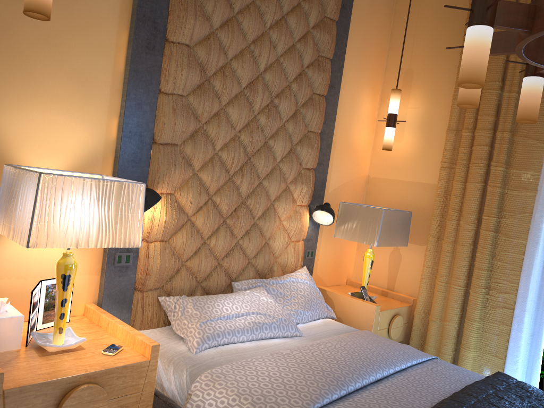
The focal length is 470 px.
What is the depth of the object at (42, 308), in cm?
229.8
